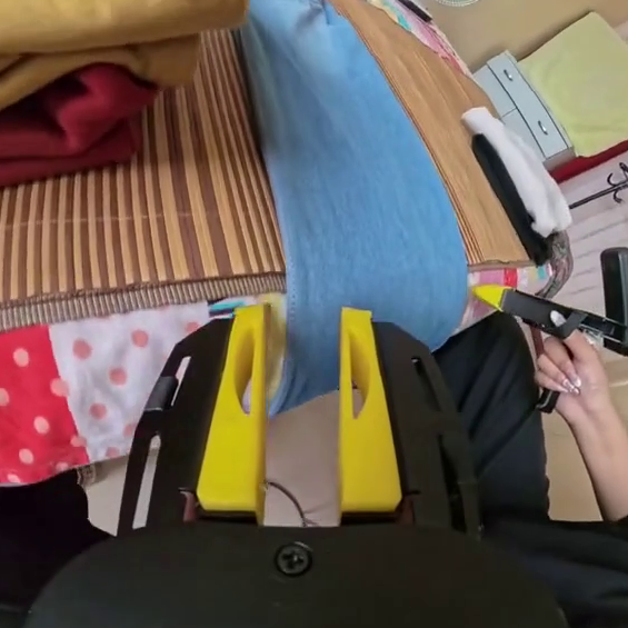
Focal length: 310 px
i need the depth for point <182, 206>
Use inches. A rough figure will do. 8 inches
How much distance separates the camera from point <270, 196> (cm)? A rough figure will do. 27 centimetres
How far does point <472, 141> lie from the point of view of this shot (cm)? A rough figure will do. 78 centimetres
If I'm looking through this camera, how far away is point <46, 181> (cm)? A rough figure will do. 16 centimetres
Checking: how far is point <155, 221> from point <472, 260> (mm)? 497 millimetres
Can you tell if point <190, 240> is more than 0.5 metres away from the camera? Nope
